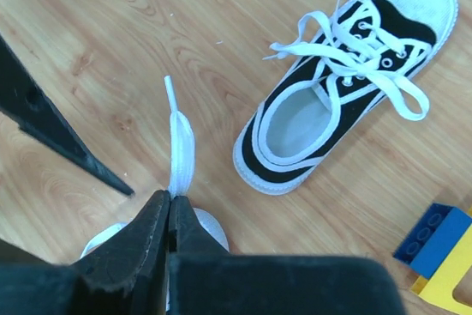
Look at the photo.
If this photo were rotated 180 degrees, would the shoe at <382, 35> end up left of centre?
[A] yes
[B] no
A
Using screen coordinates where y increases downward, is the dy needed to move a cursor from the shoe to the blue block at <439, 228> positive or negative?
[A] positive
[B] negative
A
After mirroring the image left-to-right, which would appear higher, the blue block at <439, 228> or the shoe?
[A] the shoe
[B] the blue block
A
